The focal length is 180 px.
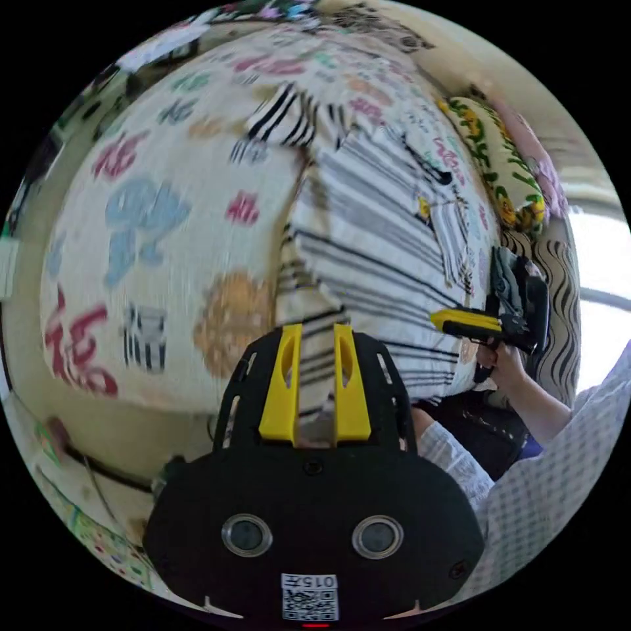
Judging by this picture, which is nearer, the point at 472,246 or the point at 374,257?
the point at 374,257

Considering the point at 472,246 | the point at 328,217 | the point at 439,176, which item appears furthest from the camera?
the point at 472,246

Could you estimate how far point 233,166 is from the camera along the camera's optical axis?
20.0 centimetres

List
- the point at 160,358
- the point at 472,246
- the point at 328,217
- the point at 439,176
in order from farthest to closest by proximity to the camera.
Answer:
the point at 472,246, the point at 439,176, the point at 328,217, the point at 160,358

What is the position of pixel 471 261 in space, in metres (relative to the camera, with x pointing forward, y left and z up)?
(0.480, -0.518, 0.206)

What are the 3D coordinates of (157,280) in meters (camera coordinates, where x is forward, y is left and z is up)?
(0.185, 0.217, 0.055)

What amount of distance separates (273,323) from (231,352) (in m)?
0.074

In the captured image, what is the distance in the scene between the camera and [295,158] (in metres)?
0.232

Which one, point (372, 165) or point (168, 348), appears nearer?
point (168, 348)

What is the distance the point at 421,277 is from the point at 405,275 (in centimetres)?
5.5

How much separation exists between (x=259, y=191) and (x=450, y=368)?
657 mm

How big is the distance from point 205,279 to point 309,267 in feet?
0.491

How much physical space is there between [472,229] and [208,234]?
0.803 m

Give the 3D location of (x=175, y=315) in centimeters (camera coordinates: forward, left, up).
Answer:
(20.1, 19.3, 0.8)

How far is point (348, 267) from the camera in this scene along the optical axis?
0.290 m

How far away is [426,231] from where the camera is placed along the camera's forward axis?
1.176ft

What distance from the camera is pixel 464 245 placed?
446 millimetres

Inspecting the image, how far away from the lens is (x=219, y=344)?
0.761 feet

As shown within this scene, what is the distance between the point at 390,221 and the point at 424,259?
0.119 meters

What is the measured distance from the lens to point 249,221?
226 mm

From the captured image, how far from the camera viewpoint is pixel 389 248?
318 mm

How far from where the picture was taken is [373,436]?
5.9 cm
